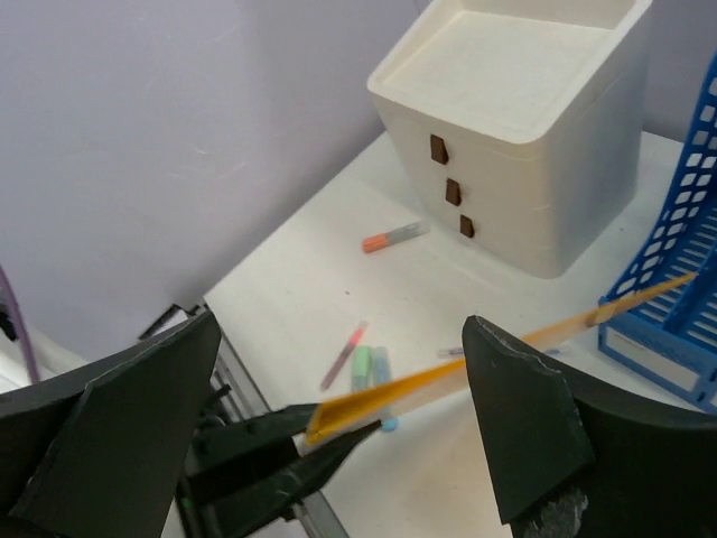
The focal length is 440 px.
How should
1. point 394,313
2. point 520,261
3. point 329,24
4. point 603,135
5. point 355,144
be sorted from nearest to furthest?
point 603,135, point 520,261, point 394,313, point 329,24, point 355,144

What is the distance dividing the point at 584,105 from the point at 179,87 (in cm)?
58.0

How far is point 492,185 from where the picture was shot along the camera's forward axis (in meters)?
0.507

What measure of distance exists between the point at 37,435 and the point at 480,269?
2.055 ft

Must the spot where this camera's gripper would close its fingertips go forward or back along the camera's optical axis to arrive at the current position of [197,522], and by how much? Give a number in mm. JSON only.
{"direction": "forward", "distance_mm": 102}

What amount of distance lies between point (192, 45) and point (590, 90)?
0.565 metres

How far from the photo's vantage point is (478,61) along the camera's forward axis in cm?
51.7

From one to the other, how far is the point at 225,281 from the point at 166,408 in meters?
0.792

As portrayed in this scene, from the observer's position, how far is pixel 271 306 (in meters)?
0.783

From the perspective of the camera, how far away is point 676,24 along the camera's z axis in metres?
0.526

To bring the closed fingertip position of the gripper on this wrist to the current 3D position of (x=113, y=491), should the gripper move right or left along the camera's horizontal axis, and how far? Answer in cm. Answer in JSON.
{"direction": "left", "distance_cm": 4.2}

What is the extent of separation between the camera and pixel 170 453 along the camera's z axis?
0.365 feet

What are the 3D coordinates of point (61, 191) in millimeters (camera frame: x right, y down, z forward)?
(-454, -129, 662)

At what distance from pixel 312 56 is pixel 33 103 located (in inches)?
17.14

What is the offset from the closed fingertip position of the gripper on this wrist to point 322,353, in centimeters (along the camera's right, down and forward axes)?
(-5.1, 10.5, 53.4)

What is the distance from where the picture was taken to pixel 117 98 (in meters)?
0.643

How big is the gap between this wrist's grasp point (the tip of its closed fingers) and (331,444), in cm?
17.0

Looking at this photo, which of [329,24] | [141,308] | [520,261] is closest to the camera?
[520,261]

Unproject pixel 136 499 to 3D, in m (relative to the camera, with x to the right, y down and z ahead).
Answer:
(-0.048, 0.049, 0.094)

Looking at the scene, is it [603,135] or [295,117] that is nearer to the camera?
[603,135]

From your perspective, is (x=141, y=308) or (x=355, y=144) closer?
(x=141, y=308)

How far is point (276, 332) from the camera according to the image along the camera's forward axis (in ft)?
2.446

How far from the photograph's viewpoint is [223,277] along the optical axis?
91.5 cm

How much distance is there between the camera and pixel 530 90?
0.456 meters

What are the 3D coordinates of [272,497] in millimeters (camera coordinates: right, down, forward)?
(-53, 137, 269)

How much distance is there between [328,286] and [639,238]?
1.518 ft

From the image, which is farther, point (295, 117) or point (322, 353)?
point (295, 117)
